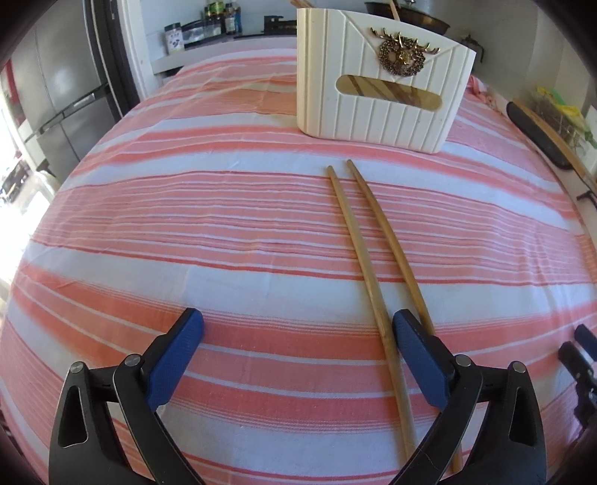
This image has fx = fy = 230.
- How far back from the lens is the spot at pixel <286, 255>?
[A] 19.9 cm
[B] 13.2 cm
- [B]
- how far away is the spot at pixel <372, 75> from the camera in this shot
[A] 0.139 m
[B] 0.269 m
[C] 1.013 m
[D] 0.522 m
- [A]
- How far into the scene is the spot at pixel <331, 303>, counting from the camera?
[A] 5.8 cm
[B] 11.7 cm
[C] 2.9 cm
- [B]
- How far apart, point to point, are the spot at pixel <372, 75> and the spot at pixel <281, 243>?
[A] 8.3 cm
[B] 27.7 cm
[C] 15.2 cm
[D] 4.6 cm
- [C]
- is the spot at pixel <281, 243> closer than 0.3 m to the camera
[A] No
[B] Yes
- [B]
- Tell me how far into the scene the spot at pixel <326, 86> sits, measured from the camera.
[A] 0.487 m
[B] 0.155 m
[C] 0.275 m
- [B]
